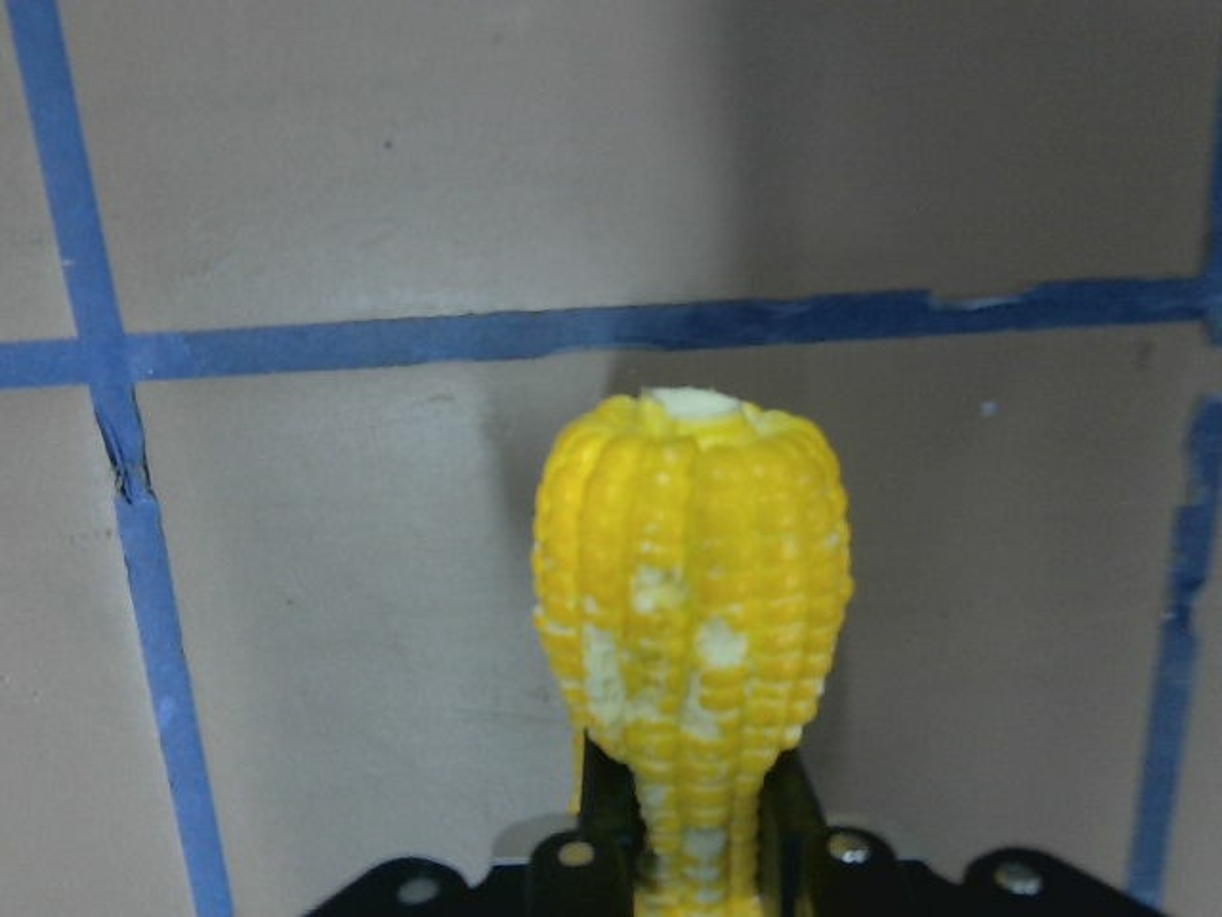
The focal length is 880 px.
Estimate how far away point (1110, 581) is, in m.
0.208
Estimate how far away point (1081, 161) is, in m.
0.182
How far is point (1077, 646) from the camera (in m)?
0.212
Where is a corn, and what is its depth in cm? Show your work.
Pixel: (694, 587)
Opposite edges: (547, 653), (831, 653)
Size in pixels = 831 - 547 = 284 px
True size: about 4.7 cm
Depth = focal length * true size / size in pixels = 880 * 4.7 / 284 = 14.6 cm
